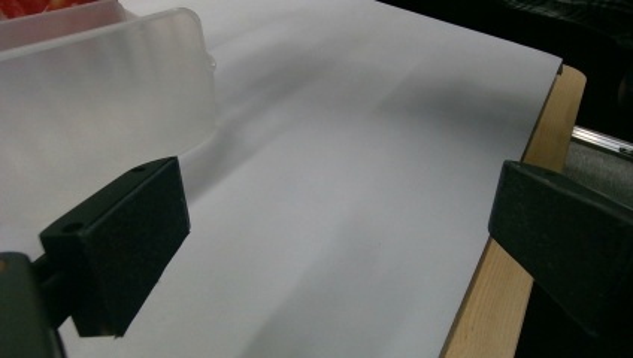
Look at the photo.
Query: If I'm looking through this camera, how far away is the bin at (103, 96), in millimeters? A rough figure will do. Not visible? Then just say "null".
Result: 152 mm
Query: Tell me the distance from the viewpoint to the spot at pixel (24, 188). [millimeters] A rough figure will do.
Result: 148 mm
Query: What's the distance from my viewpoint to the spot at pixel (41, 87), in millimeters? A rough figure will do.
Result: 130 mm
